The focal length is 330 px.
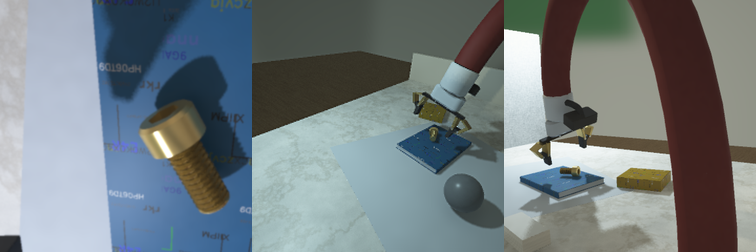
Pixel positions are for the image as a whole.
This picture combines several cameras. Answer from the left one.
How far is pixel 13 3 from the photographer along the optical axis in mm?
157

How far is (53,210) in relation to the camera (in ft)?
0.68

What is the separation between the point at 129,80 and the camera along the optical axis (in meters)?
0.14

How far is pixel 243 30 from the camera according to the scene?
0.392ft

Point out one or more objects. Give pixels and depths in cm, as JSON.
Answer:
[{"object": "bolt", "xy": [189, 161], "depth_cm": 12.8}]

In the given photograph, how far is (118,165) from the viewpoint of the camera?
0.16m
